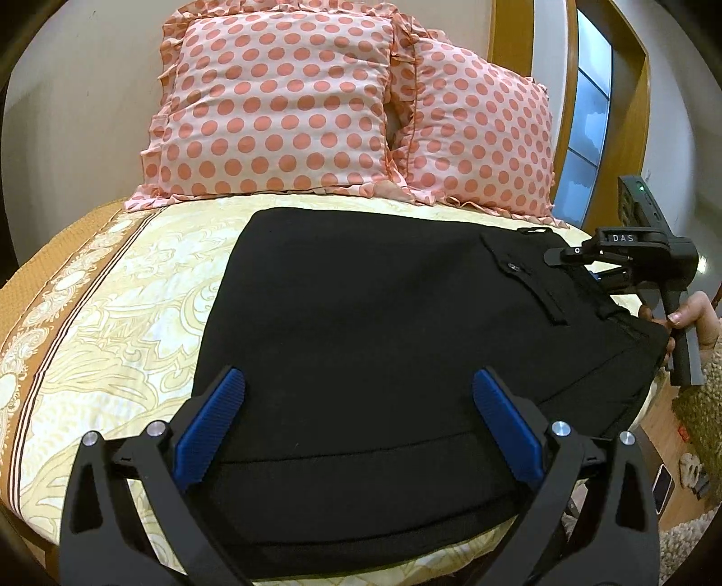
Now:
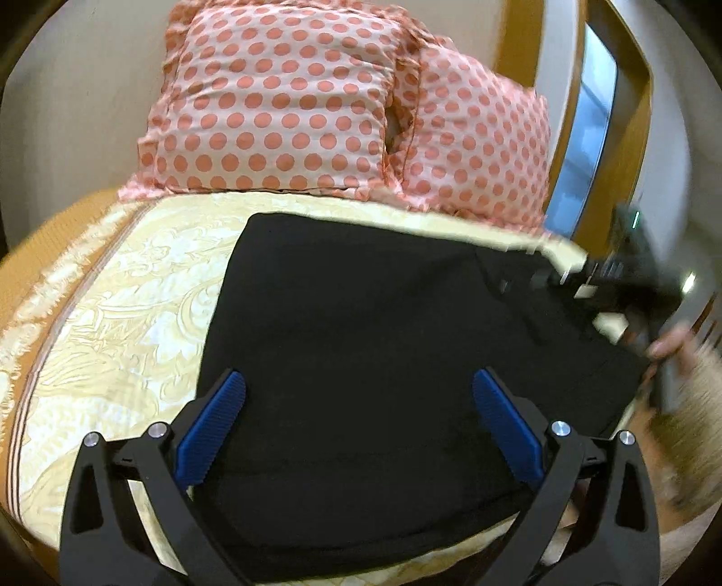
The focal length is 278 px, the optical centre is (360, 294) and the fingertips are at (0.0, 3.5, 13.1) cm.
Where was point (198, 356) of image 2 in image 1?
[198, 349]
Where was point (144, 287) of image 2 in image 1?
[149, 288]
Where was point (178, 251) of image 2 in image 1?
[182, 253]
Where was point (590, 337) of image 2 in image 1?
[605, 315]
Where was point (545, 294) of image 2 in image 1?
[557, 274]
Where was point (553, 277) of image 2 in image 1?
[566, 250]
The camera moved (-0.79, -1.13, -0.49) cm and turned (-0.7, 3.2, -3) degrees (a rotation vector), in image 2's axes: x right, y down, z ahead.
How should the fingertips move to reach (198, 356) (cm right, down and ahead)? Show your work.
Match in image 1: (198, 349)
Lens distortion: significant, but it mostly cancels in the depth
Without the rotation = (198, 349) rotated by (0.7, -3.2, 3) degrees = (174, 338)
Shift in x = 174 - 198 = -24 px
Pixels from centre = 174 - 360 = -186 px
Depth = (focal length · move right - pixels from centre · move ahead) / shift = (278 · (-0.79) - (-186) · (-0.49)) / (-24) = (-219.62 - 91.14) / (-24) = -310.76 / (-24) = 12.9 cm
Right of the camera ≈ -8.7 cm
Down from the camera ≈ 3.4 cm
From the fingertips = (right, down, depth) - fingertips = (-8.7, 3.4, 12.9) - (0.0, 3.5, 13.1) = (-8.7, -0.1, -0.2) cm
If I closed now, would that point be between the fingertips? no
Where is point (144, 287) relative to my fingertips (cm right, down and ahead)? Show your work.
Match in image 1: (149, 288)
Lens distortion: significant, but it mostly cancels in the depth
Without the rotation = (149, 288) rotated by (0.7, -3.2, 3) degrees = (124, 272)
Shift in x = 124 - 144 = -20 px
Pixels from centre = 124 - 360 = -236 px
Depth = (focal length · move right - pixels from centre · move ahead) / shift = (278 · (-0.79) - (-236) · (-0.49)) / (-20) = (-219.62 - 115.64) / (-20) = -335.26 / (-20) = 16.8 cm
Right of the camera ≈ -16.8 cm
Down from the camera ≈ -0.5 cm
From the fingertips = (right, down, depth) - fingertips = (-16.8, -0.5, 16.8) - (0.0, 3.5, 13.1) = (-16.8, -4.0, 3.7) cm
If I closed now, would that point be between the fingertips? no
